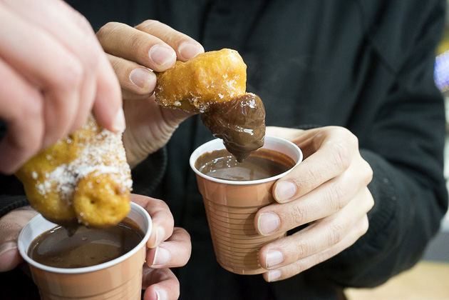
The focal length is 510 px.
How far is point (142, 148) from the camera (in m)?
0.422
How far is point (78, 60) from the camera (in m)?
0.203
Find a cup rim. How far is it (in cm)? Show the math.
Location: (85, 268)
Edge pixels: (23, 258), (148, 238)
Size in the image = sqrt((148 - 23)**2 + (258 - 238)**2) = 127 px
Real size ~ 6.5 cm
Distance from the camera = focal length * real size / size in the image = 510 * 6.5 / 127 = 26.1 cm
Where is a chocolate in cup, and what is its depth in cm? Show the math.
Location: (239, 208)
Edge pixels: (231, 270), (266, 136)
Size in the image = sqrt((266 - 231)**2 + (270 - 136)**2) = 138 px
Real size ~ 9.0 cm
Distance from the camera = focal length * real size / size in the image = 510 * 9.0 / 138 = 33.3 cm
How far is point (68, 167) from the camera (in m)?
0.251
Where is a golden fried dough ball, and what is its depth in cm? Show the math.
Location: (80, 178)
Edge pixels: (26, 192), (128, 166)
Size in the image = sqrt((128 - 26)**2 + (192 - 166)**2) = 105 px
Real size ~ 5.2 cm
Distance from the camera = focal length * real size / size in the image = 510 * 5.2 / 105 = 25.3 cm
